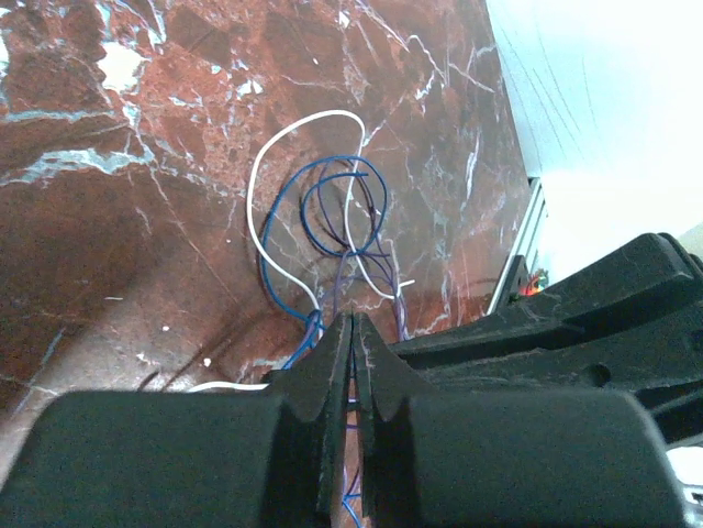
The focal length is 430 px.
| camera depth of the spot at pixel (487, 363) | 16.2 centimetres. |
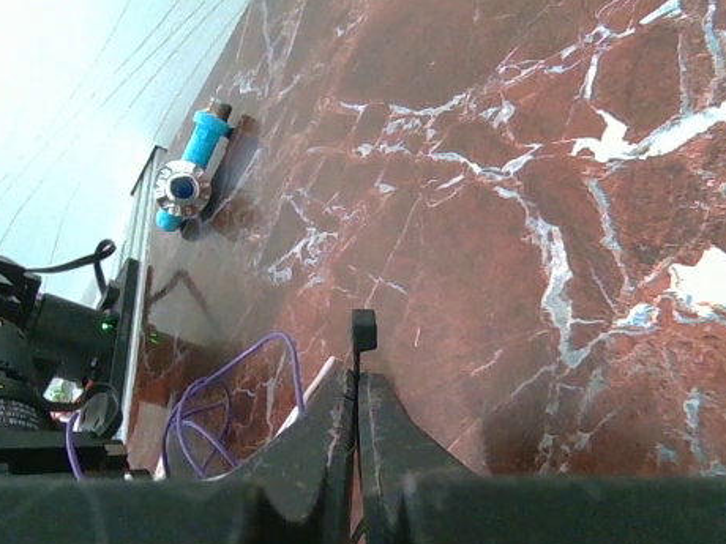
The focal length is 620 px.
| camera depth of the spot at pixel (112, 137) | 73.4 centimetres. |
